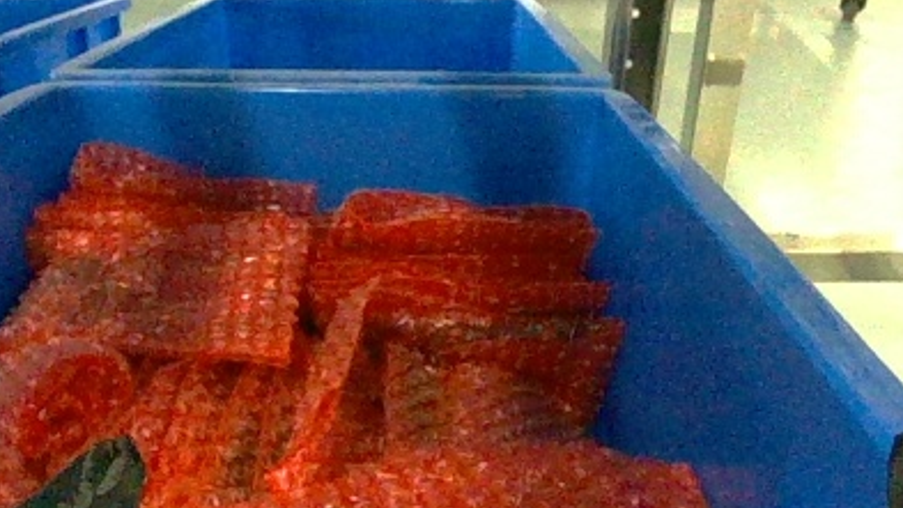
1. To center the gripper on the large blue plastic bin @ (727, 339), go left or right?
right
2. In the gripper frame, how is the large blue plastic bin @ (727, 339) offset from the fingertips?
85 mm to the right, then 97 mm down, then 169 mm forward
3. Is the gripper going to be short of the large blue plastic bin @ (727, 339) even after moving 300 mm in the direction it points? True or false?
False
